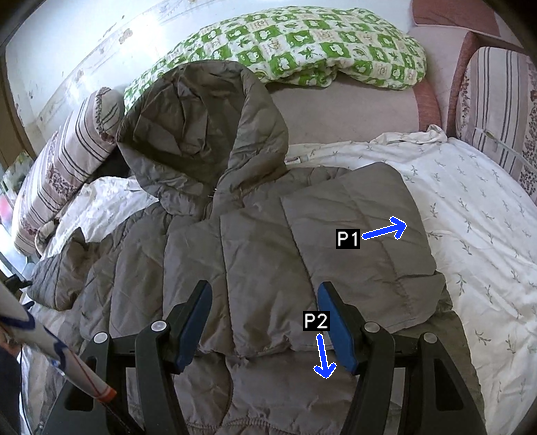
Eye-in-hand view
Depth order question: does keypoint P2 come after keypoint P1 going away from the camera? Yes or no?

No.

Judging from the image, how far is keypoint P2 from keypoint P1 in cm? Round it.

15 cm.

